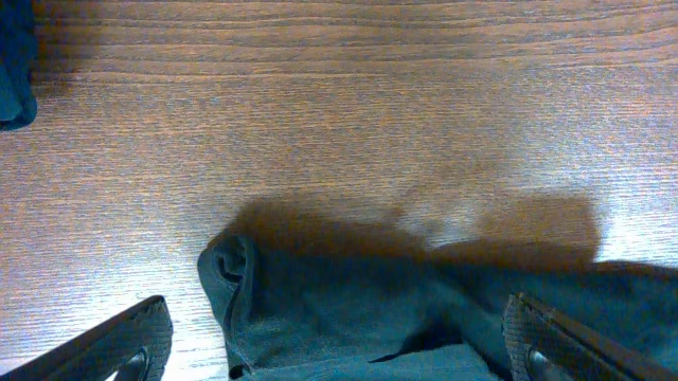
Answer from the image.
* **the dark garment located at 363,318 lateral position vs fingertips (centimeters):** 1.3 to the right
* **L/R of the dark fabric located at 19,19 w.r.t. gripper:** left
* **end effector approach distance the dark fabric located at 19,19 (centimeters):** 8.7
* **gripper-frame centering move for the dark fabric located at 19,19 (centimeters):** 13.2 to the left, then 7.4 up
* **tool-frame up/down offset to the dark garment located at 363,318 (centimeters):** 6.8 down
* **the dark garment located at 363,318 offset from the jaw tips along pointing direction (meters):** 0.063
